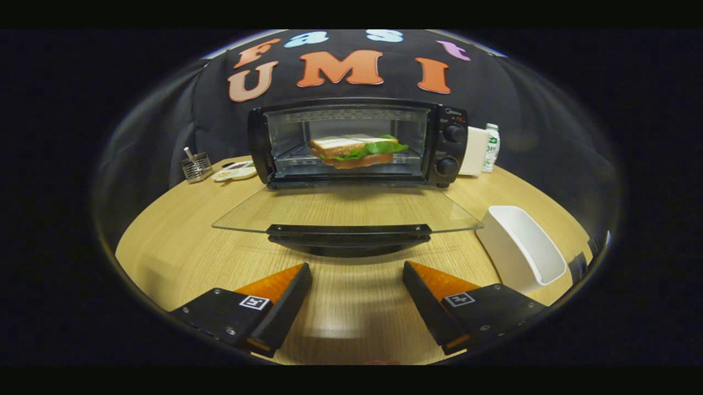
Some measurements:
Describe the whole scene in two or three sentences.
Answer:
A wide fisheye view shows a light wooden table with a small oven on it, and bread with green leaves inside the oven. A white container stands on the right, and colourful letters hang on a dark cloth behind. Two orange and black gripper fingers reach in from the bottom of the view.
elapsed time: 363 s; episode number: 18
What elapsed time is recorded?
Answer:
363 s
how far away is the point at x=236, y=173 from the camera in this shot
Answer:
43.2 centimeters
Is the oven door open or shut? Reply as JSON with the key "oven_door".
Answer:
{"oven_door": "open"}
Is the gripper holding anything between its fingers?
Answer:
No, there is nothing held between the gripper's fingers.
